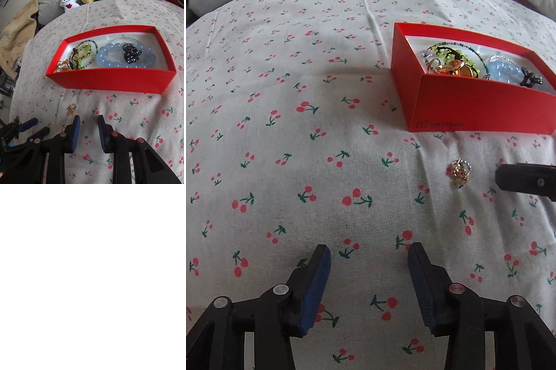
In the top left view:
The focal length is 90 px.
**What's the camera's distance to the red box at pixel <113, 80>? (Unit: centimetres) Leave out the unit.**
10.2

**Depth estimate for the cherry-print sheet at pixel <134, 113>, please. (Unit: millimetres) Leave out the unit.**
106

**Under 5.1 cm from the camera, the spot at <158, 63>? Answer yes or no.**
no

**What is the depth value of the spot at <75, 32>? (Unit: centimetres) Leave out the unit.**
23.9

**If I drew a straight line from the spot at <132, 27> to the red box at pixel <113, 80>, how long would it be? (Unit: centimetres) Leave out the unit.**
9.8

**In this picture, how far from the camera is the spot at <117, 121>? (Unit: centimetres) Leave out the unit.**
11.3

